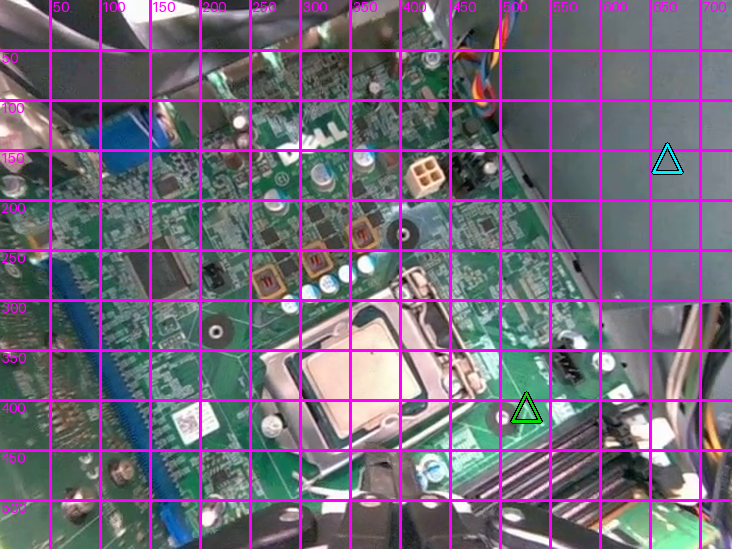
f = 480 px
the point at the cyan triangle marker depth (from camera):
12.6 cm.
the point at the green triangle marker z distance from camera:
17.4 cm.
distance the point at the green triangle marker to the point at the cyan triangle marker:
9.6 cm.
